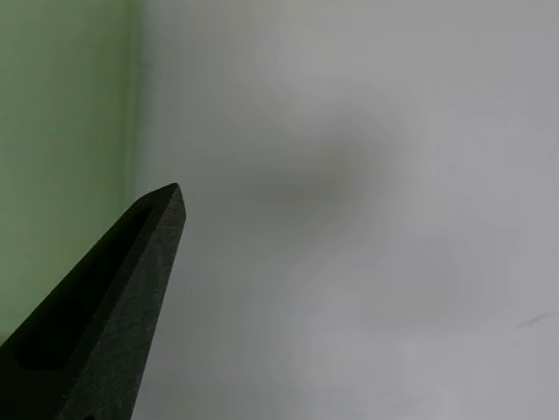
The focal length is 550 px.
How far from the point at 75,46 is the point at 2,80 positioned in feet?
0.12

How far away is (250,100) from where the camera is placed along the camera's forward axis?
27.5cm

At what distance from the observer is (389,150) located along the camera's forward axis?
0.885 ft

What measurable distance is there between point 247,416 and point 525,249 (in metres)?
0.16

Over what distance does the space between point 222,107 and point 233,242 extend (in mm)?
66

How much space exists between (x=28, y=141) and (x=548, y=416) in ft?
0.94

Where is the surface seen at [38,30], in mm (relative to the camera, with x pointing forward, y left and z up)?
(280, 114, 86)

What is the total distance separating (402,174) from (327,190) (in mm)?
38

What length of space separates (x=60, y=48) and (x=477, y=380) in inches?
10.19

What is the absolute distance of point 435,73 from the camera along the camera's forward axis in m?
0.27

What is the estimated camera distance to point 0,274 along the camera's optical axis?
0.895ft

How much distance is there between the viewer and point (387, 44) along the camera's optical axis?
0.900 ft

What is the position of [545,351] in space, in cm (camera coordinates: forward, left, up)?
(25.7, -13.2, -7.1)

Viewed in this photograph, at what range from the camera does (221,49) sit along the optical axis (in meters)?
0.28

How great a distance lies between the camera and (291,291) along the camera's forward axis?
10.51 inches

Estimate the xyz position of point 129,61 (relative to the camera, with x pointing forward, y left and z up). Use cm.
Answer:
(27.7, 7.1, 7.1)

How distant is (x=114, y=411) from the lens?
85 mm

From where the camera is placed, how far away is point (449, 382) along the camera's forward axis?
0.850ft
